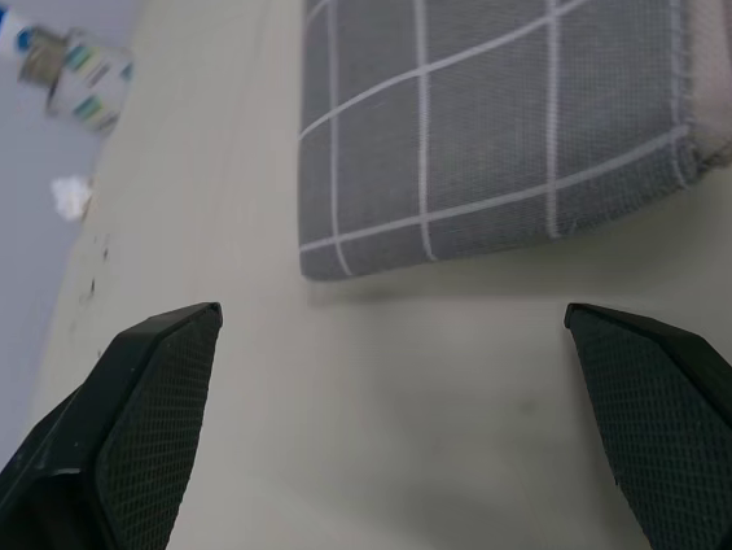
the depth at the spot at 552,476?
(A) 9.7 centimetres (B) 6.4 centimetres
(A)
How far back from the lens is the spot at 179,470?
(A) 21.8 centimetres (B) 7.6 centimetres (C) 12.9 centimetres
(B)
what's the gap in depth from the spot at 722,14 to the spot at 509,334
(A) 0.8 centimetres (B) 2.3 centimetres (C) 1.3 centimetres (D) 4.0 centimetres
(D)
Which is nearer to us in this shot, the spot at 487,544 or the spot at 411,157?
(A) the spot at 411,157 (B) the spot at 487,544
(B)
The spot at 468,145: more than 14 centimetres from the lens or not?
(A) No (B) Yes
(A)
